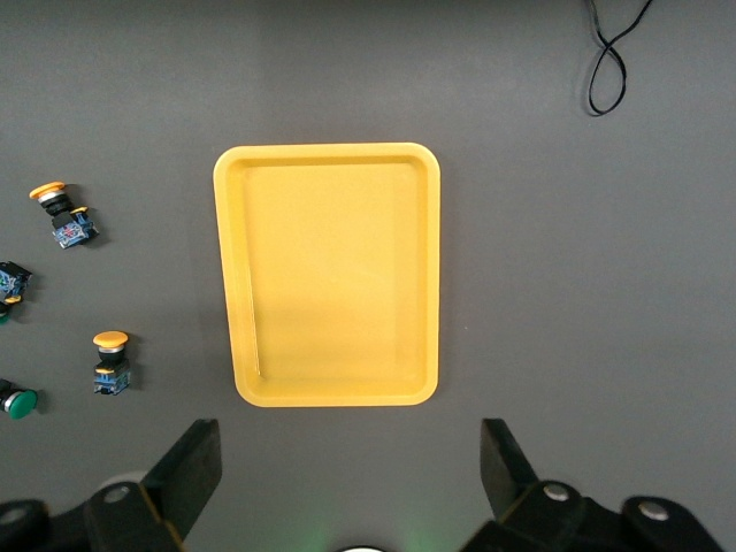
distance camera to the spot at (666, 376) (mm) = 599
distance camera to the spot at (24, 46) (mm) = 520
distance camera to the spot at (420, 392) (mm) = 585
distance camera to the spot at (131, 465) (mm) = 652
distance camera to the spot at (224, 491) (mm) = 659
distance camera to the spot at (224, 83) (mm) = 524
